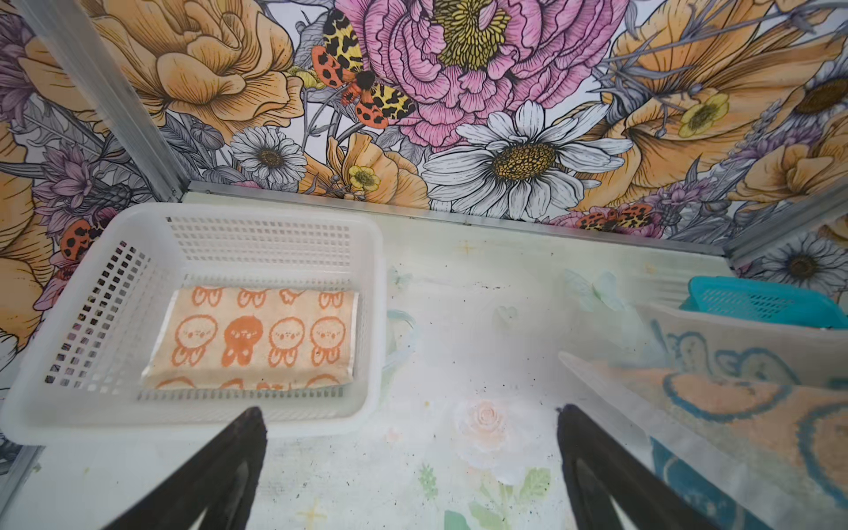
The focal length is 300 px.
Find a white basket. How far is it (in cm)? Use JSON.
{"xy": [166, 247], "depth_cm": 43.9}
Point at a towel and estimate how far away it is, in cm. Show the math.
Location: (245, 339)
Opposite edges: (158, 337), (355, 340)
Span in pixels = √((355 − 158)² + (340 − 337)²) = 197 px
True span ≈ 25.9 cm
Depth = focal length × true span ÷ span in pixels = 300 × 25.9 ÷ 197 = 39.4 cm
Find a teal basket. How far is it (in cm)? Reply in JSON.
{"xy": [728, 297], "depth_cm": 48.4}
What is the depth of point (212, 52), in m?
0.40
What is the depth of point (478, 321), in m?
0.49
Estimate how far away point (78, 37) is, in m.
0.37
